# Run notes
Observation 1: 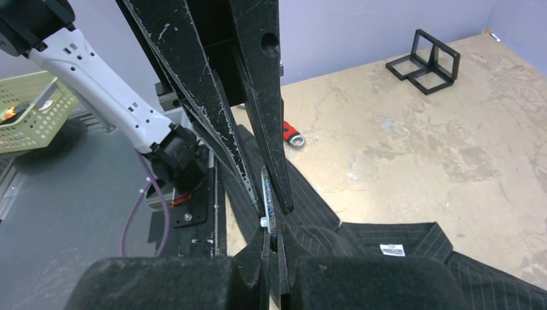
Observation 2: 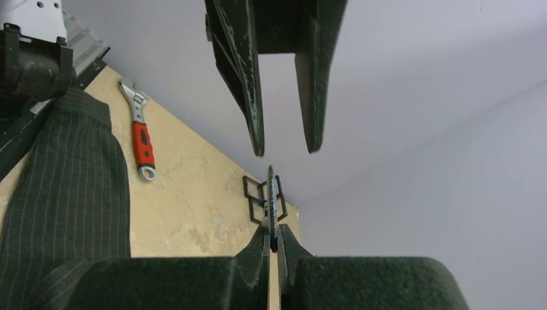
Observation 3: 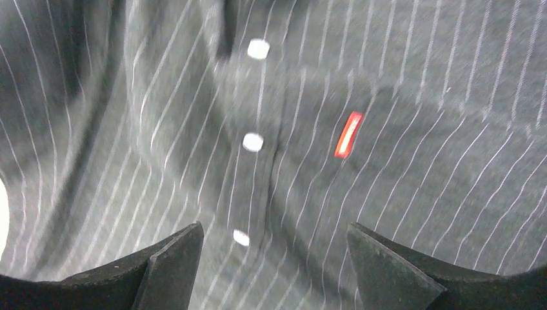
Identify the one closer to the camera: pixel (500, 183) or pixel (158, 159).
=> pixel (500, 183)
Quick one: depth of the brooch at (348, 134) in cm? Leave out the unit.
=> 16
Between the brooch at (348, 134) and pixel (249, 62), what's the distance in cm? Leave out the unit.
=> 7
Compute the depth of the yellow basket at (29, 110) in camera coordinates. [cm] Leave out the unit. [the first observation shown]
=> 63
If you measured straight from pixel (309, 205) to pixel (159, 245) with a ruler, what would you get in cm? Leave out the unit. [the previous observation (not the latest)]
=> 58
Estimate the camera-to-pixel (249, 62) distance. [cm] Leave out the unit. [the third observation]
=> 17
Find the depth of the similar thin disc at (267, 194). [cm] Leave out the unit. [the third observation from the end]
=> 13
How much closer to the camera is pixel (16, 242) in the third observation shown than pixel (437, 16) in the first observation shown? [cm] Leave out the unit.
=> 44
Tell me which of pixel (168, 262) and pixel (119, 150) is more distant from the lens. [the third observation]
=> pixel (119, 150)
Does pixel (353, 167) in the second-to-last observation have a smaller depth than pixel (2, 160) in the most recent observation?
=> Nope
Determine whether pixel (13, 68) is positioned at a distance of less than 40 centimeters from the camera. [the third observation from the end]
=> Nope
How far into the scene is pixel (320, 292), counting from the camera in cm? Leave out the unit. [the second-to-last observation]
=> 3
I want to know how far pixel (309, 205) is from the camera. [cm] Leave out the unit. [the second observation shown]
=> 98
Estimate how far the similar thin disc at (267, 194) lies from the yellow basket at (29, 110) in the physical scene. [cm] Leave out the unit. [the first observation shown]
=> 76
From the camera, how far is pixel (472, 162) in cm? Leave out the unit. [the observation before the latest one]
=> 72
